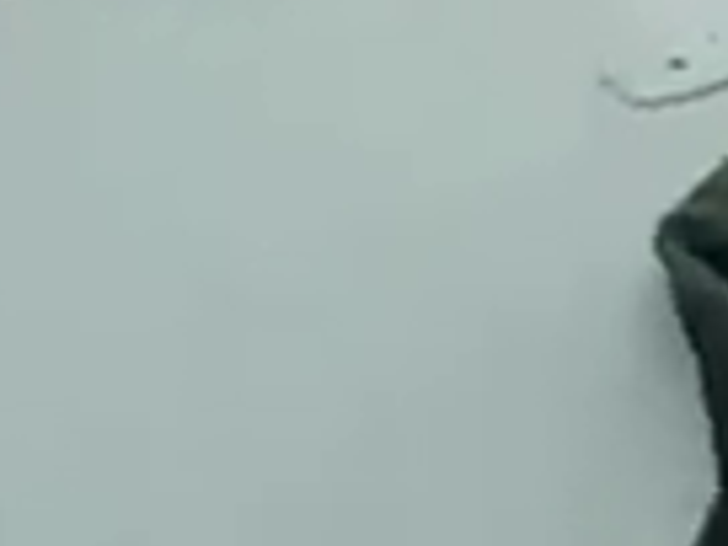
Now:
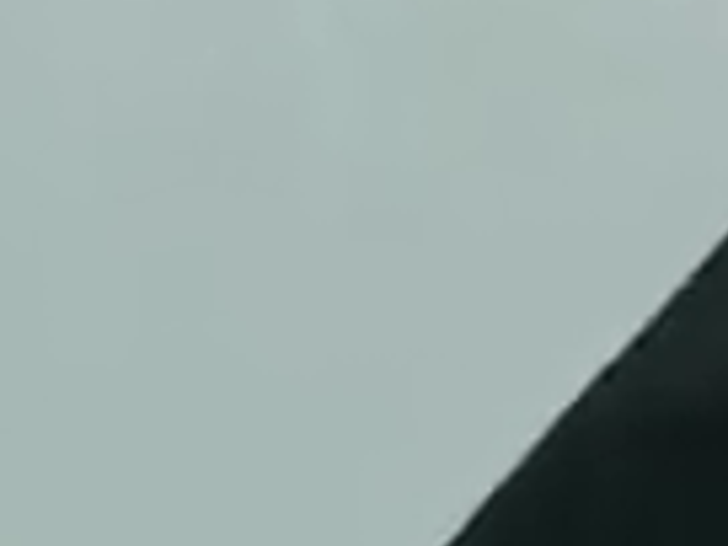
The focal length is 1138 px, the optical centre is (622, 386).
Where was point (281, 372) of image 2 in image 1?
out of view
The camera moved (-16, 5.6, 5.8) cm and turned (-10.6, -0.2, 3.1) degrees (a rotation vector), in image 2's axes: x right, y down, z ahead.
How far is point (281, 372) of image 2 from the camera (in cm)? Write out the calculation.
Match in image 1: out of view, so can't triangulate
Depth by eye ~ 21.1 cm
